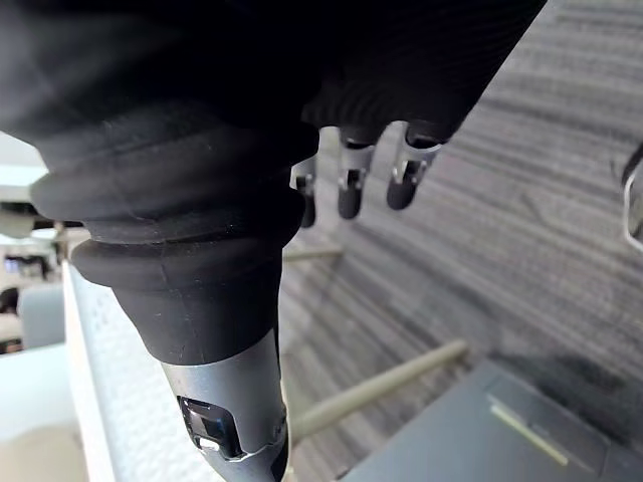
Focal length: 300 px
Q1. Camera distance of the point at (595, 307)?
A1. about 433 mm

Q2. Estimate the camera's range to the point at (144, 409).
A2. about 321 mm

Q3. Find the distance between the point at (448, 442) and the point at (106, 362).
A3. about 399 mm

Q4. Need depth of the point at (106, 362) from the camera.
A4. about 336 mm

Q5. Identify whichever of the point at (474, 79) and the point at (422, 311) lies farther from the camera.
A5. the point at (422, 311)

